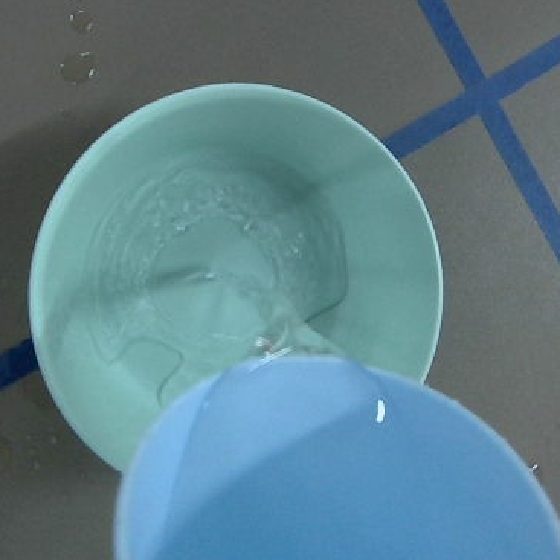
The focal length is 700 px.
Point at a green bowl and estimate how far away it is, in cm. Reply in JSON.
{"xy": [235, 225], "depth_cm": 23.9}
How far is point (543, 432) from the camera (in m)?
0.265
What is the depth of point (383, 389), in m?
0.166
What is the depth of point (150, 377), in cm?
22.9
